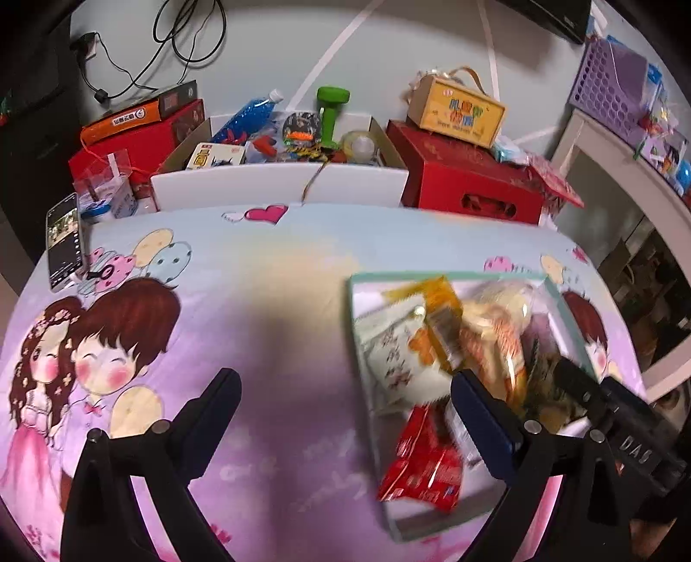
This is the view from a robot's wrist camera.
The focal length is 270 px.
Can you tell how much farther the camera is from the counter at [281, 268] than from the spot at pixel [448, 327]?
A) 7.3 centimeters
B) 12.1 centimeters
A)

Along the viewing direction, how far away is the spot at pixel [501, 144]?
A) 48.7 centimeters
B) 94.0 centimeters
A)

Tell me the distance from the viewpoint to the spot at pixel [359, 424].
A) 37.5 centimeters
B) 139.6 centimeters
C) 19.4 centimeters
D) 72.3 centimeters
C)

